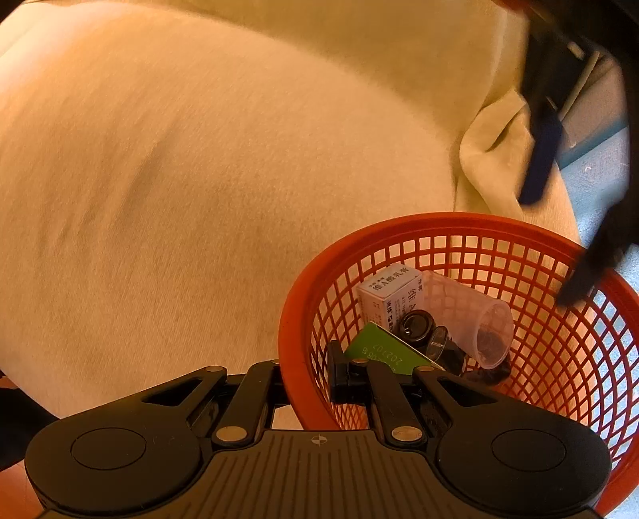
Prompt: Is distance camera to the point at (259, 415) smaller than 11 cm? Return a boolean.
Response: True

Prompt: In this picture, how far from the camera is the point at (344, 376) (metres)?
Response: About 0.095 m

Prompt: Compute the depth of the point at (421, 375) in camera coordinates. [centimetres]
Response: About 8.4 cm

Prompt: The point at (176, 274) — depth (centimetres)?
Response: About 22.0 cm

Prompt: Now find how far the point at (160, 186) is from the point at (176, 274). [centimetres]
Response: About 8.4 cm

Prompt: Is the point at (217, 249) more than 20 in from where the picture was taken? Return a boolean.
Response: False

